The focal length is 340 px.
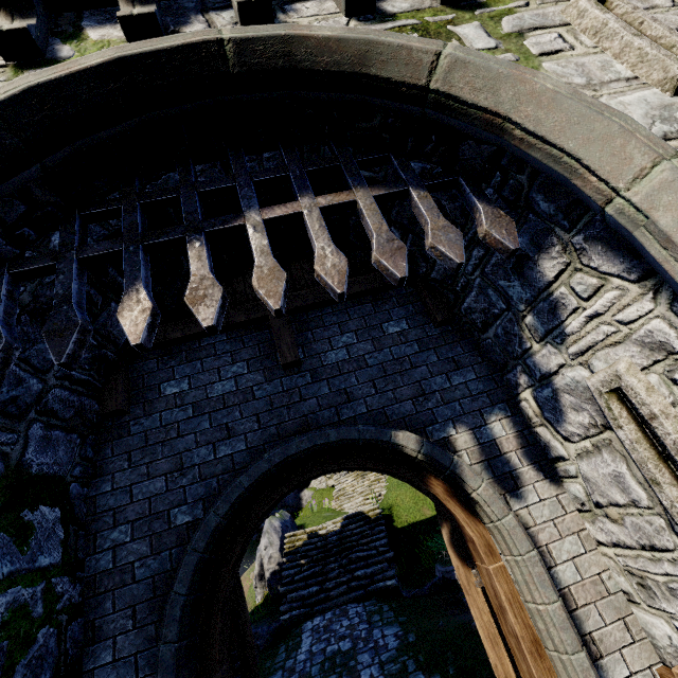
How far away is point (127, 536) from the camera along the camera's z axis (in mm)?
3494

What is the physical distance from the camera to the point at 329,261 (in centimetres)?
270

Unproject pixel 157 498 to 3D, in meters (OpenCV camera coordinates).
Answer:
(-1.96, 1.72, 3.66)

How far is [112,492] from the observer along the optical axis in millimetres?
3682

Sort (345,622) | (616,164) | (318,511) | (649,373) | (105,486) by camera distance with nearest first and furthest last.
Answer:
(616,164) < (649,373) < (105,486) < (345,622) < (318,511)

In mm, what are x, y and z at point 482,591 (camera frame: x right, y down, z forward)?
(1601, 2818, 3781)

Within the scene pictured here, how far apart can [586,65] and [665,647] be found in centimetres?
515

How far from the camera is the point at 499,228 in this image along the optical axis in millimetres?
2869

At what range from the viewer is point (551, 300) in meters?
3.19

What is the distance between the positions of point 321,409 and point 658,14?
535 cm

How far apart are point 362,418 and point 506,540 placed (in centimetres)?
186

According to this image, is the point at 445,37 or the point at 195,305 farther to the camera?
the point at 445,37

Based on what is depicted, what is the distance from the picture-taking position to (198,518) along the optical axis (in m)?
3.57

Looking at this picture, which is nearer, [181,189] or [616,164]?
[616,164]

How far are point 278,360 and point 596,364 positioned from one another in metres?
3.35

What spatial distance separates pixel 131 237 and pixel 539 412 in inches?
174

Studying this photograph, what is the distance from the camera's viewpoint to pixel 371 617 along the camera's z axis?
857cm

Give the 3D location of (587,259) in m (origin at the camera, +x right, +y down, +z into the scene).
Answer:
(1.99, -0.64, 2.71)

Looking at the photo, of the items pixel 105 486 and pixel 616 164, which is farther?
pixel 105 486

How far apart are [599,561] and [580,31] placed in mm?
5162

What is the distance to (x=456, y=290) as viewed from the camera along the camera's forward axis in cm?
434

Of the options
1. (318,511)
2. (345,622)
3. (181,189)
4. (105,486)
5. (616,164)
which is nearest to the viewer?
(616,164)

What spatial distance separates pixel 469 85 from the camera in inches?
98.5
